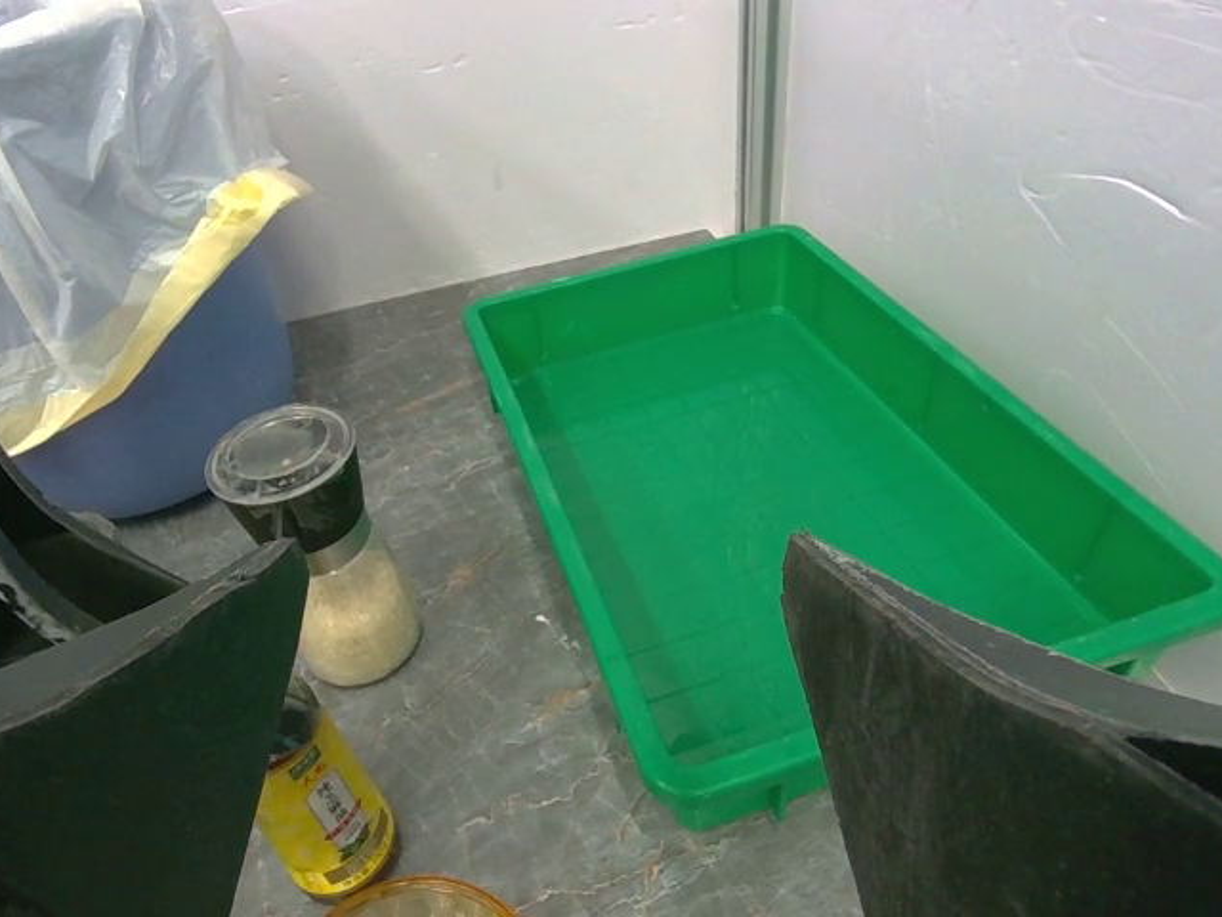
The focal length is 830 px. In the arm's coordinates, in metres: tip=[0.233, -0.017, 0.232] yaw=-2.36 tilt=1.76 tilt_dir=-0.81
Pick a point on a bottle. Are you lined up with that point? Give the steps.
Bottle: pixel (323, 816)
Where the gripper would land, going straight down: below the picture
Error right in the picture ≈ -0.101 m
Error up in the picture ≈ 0.038 m
Picture right, in the arm's axes = (cos(yaw), sin(yaw)) = (cos(-2.36), sin(-2.36)) = (-0.710, -0.704)
Picture up, in the arm's axes = (-sin(yaw), cos(yaw)) = (0.704, -0.710)
Move = error right × picture right + error up × picture up = -0.101 × (-0.710, -0.704) + 0.038 × (0.704, -0.710) = (0.098, 0.044) m
Goal = tip + move = (0.233, -0.017) + (0.098, 0.044) = (0.331, 0.027) m
Length of the move = √(0.098² + 0.044²) = 0.107 m
Lined up (within 0.02 m)? 0.107 ≥ 0.02, so no
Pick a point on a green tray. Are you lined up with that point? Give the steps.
Green tray: pixel (734, 402)
Where the gripper would land, going straight down: below the picture
Error right in the picture ≈ 0.092 m
Error up in the picture ≈ 0.330 m
Picture right, in the arm's axes = (cos(yaw), sin(yaw)) = (cos(-2.36), sin(-2.36)) = (-0.710, -0.704)
Picture up, in the arm's axes = (-sin(yaw), cos(yaw)) = (0.704, -0.710)
Move = error right × picture right + error up × picture up = 0.092 × (-0.710, -0.704) + 0.330 × (0.704, -0.710) = (0.167, -0.299) m
Goal = tip + move = (0.233, -0.017) + (0.167, -0.299) = (0.400, -0.316) m
Length of the move = √(0.167² + (-0.299)²) = 0.342 m
Lined up (within 0.02 m)? 0.342 ≥ 0.02, so no
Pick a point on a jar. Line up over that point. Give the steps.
Jar: pixel (285, 463)
Where the gripper would land, going straight down: below the picture
Error right in the picture ≈ -0.118 m
Error up in the picture ≈ 0.152 m
Picture right, in the arm's axes = (cos(yaw), sin(yaw)) = (cos(-2.36), sin(-2.36)) = (-0.710, -0.704)
Picture up, in the arm's axes = (-sin(yaw), cos(yaw)) = (0.704, -0.710)
Move = error right × picture right + error up × picture up = -0.118 × (-0.710, -0.704) + 0.152 × (0.704, -0.710) = (0.191, -0.025) m
Goal = tip + move = (0.233, -0.017) + (0.191, -0.025) = (0.424, -0.042) m
Length of the move = √(0.191² + (-0.025)²) = 0.193 m
Lined up before the move (within 0.02 m)? 0.193 ≥ 0.02, so no
